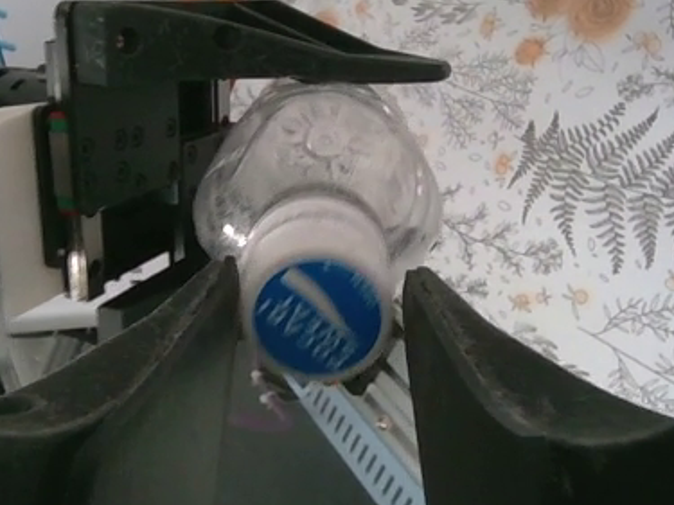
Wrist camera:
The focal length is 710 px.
Is the blue cap at [317, 313] positioned less than 0.04 m from the arm's fingertips? (Y/N) Answer: Y.
